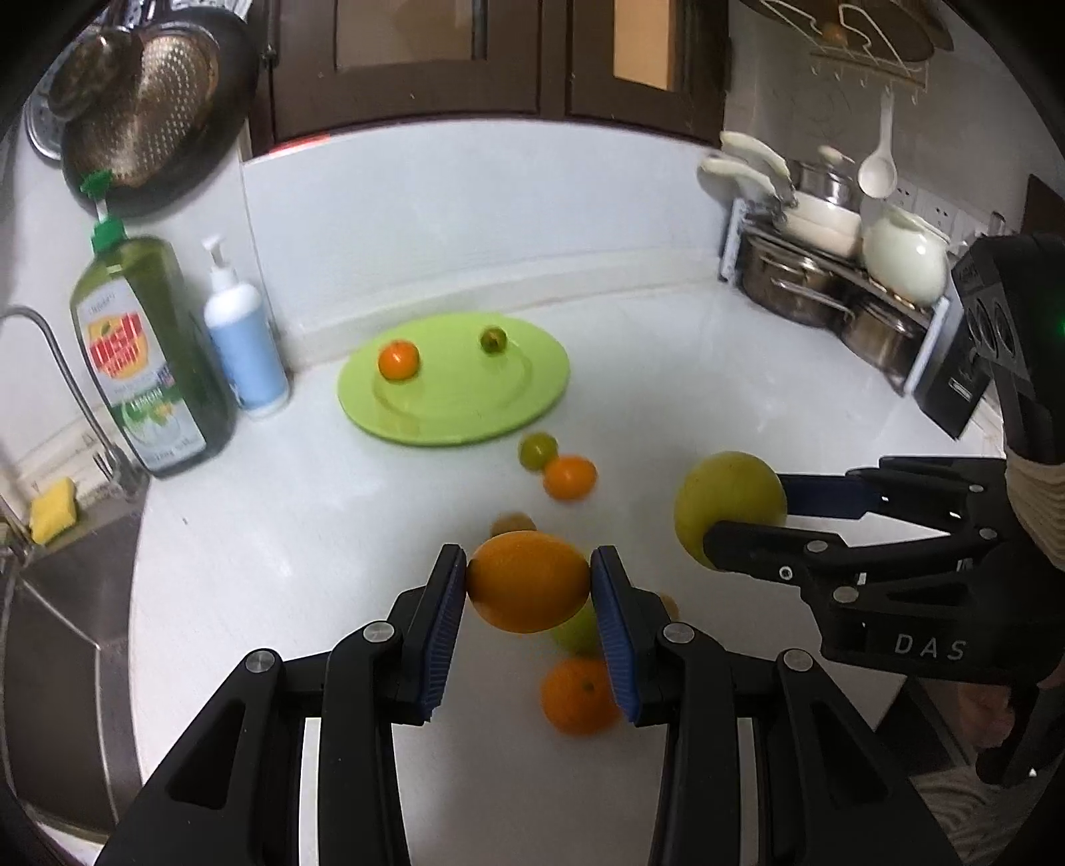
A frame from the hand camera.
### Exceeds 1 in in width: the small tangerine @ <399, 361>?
Yep

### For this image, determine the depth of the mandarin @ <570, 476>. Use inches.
10.6 in from the camera.

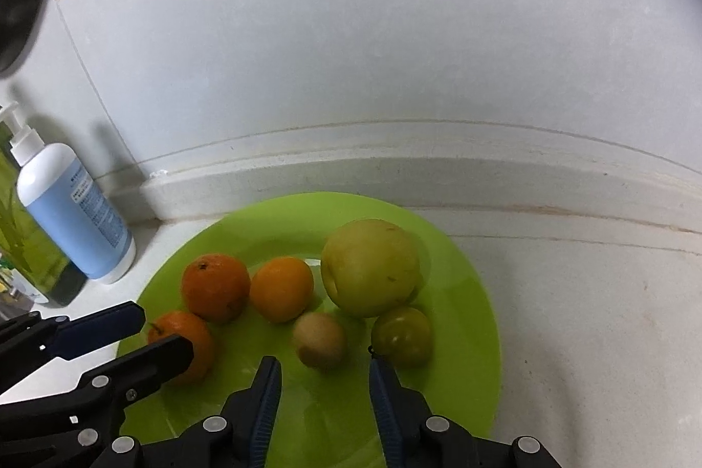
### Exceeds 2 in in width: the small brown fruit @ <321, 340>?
Nope

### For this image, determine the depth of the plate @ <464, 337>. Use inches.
5.5 in from the camera.

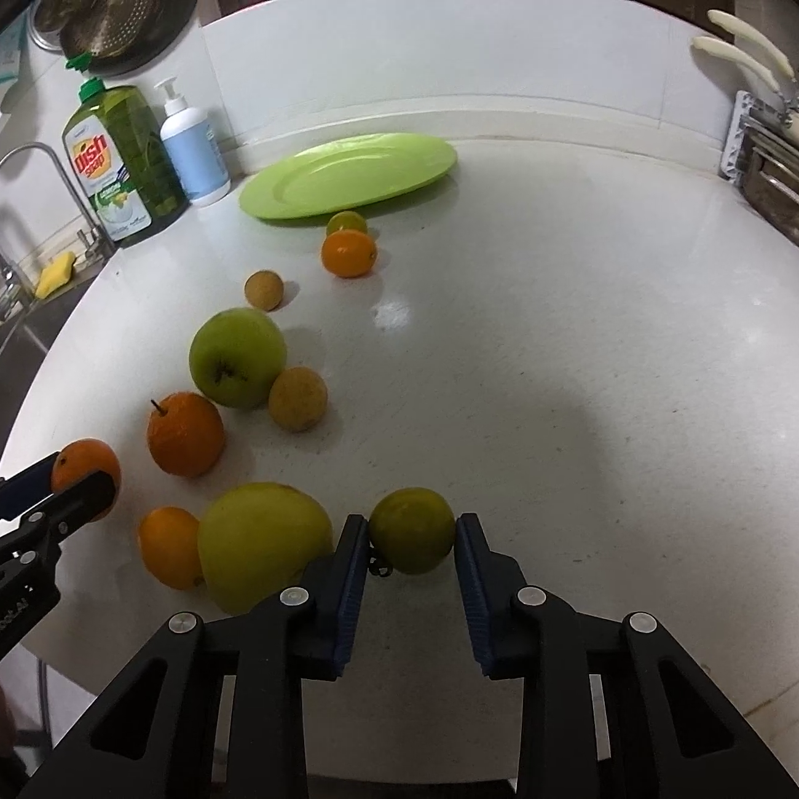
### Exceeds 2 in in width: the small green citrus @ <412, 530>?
Nope

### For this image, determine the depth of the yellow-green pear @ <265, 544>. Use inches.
4.2 in from the camera.

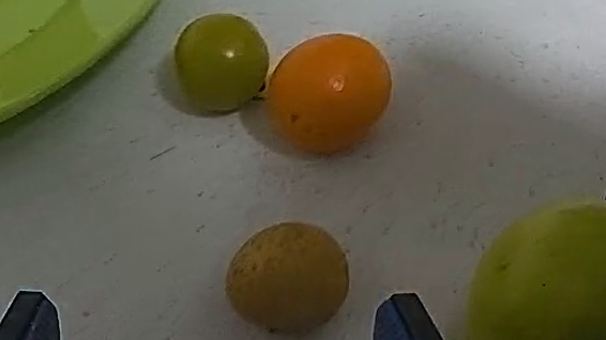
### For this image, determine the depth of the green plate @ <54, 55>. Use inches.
8.1 in from the camera.

